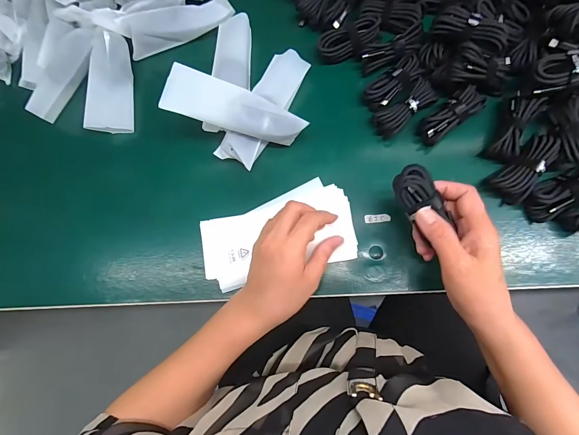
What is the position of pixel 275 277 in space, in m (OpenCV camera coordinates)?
(-0.014, 0.056, 0.295)

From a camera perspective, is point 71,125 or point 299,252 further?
point 71,125

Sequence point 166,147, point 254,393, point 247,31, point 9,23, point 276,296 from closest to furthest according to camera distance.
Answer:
1. point 254,393
2. point 276,296
3. point 247,31
4. point 9,23
5. point 166,147

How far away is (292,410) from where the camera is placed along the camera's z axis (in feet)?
0.726

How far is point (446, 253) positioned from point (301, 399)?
6.41 inches

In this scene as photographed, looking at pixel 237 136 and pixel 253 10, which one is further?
pixel 253 10

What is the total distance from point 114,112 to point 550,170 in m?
0.554

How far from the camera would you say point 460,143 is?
388mm

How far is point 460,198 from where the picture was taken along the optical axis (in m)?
0.286

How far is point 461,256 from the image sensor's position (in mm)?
258

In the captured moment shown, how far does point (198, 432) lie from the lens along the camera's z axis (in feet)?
0.792

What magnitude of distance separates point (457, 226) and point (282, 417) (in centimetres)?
21.7

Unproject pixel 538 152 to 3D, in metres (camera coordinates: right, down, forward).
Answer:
(0.259, -0.068, 0.325)

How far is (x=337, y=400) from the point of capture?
22.4 cm

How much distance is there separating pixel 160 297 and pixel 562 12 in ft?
1.774

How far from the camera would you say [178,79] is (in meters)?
0.330

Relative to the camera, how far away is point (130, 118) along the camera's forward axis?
433 mm

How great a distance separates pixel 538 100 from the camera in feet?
1.102

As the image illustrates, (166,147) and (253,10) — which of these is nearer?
(253,10)

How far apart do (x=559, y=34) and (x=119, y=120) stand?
1.753 feet

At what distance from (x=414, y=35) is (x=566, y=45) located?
6.16 inches

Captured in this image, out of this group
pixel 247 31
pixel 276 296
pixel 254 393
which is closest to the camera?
pixel 254 393

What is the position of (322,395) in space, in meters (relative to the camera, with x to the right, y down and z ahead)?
(0.025, 0.132, 0.232)
